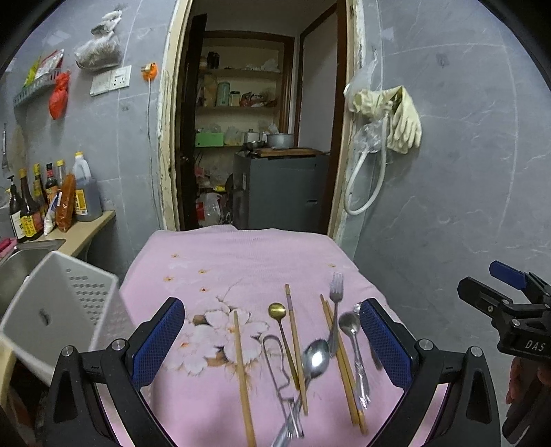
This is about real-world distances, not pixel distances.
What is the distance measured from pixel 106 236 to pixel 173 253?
0.54m

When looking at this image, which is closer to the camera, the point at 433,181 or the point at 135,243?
the point at 433,181

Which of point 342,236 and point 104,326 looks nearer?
point 104,326

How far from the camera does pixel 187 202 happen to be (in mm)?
1475

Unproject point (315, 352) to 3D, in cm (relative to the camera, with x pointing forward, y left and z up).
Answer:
(23.7, -5.5, -14.3)

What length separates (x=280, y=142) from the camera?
1318mm

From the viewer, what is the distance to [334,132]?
0.83 meters

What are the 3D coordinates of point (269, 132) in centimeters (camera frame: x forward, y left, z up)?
(175.5, 3.0, 97.4)

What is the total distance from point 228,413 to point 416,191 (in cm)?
78.8

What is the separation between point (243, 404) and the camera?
18.3 cm

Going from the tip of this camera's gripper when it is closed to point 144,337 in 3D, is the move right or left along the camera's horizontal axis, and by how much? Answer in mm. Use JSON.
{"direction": "left", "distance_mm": 52}

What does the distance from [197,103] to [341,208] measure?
1588mm

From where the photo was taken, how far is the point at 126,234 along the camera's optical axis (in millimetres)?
698

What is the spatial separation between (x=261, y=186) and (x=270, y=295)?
86.2 centimetres

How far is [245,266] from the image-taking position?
412mm

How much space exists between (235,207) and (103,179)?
1.06 meters

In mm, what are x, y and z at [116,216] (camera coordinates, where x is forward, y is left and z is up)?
(654, 603, 92)

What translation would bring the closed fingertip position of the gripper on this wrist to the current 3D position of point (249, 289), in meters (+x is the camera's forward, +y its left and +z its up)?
(0.232, 0.039, -0.051)

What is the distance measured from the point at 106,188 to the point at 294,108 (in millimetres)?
1661

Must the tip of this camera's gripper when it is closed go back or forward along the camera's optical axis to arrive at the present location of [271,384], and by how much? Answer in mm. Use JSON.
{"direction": "forward", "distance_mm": 81}

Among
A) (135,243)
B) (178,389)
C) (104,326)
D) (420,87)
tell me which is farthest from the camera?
(135,243)

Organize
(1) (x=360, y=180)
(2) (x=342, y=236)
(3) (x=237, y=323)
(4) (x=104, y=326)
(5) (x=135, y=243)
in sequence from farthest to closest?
(2) (x=342, y=236) → (1) (x=360, y=180) → (5) (x=135, y=243) → (3) (x=237, y=323) → (4) (x=104, y=326)

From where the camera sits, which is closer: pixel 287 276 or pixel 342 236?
pixel 287 276

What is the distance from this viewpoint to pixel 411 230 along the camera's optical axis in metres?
0.65

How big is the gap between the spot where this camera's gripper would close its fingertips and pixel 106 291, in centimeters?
16.4

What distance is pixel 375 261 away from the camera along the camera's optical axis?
0.85 meters

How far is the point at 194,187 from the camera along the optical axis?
4.972 ft
